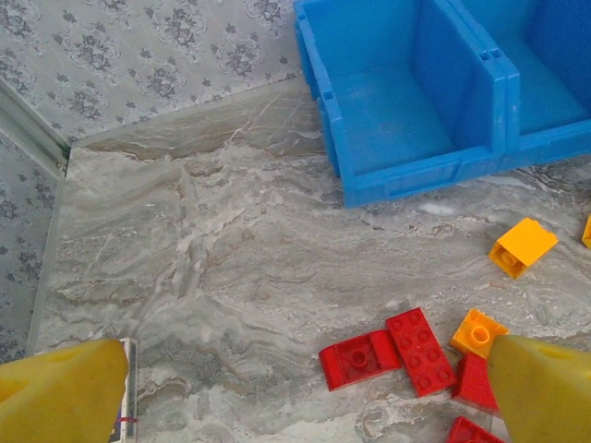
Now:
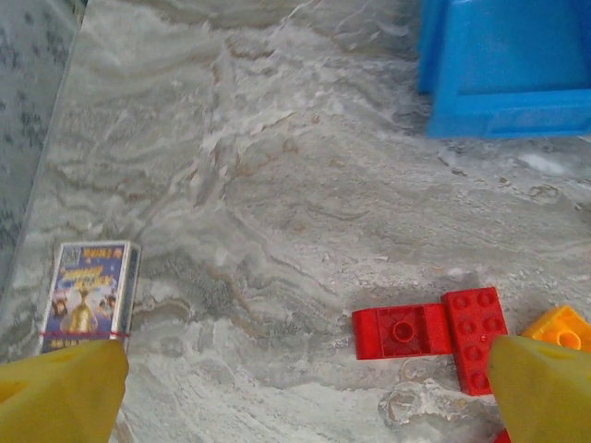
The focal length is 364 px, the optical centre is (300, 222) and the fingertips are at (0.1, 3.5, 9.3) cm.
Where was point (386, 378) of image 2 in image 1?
[356, 402]
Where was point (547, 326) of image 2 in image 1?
[462, 327]
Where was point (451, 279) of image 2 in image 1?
[389, 310]
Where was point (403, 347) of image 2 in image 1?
[361, 371]
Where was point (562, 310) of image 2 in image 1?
[470, 312]
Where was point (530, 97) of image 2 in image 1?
[406, 167]
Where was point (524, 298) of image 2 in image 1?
[447, 312]
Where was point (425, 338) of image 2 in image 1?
[376, 359]
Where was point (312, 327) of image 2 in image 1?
[289, 374]
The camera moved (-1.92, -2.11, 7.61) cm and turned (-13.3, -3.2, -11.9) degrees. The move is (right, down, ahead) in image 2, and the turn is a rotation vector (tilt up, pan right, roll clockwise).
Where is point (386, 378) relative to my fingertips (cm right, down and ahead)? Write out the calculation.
In image 1: (356, 402)
Lens distortion: small
Corrected for the turn = (356, 402) rotated by (13.3, 3.2, 11.9) degrees = (344, 316)
Disparity in y = 316 − 378 = -62 px
Pixels from centre = 316 − 222 = 94 px
Depth = (focal length × move down − pixels from centre × move ahead) ÷ disparity = (364 × (-2.11) − 94 × 7.61) ÷ (-62) = (-768.04 − 715.34) ÷ (-62) = -1483.38 ÷ (-62) = 23.9 cm
Right of the camera = (x − centre x) × depth ÷ focal length = (386 − 300) × 23.9 ÷ 364 = 5.6 cm
Down from the camera = (y − centre y) × depth ÷ focal length = (378 − 222) × 23.9 ÷ 364 = 10.2 cm
Offset = (right, down, depth) − fingertips = (5.6, 10.2, 23.9) − (0.1, 3.5, 9.3) = (5.5, 6.7, 14.6) cm
Between the fingers? no
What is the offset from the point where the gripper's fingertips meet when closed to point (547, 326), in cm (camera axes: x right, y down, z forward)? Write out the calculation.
In image 1: (462, 327)
Lens distortion: small
Corrected for the turn = (462, 327) rotated by (13.3, 3.2, 11.9) degrees = (462, 274)
Disparity in x = 462 − 547 = -85 px
Pixels from centre = 462 − 300 = 162 px
Depth = (focal length × move right − pixels from centre × move ahead) ÷ disparity = (364 × (-1.92) − 162 × 7.61) ÷ (-85) = (-698.88 − 1232.82) ÷ (-85) = -1931.7 ÷ (-85) = 22.7 cm
Right of the camera ≈ 15.7 cm
Down from the camera ≈ 6.6 cm
Offset = (right, down, depth) − fingertips = (15.7, 6.6, 22.7) − (0.1, 3.5, 9.3) = (15.6, 3.1, 13.4) cm
Between the fingers? no
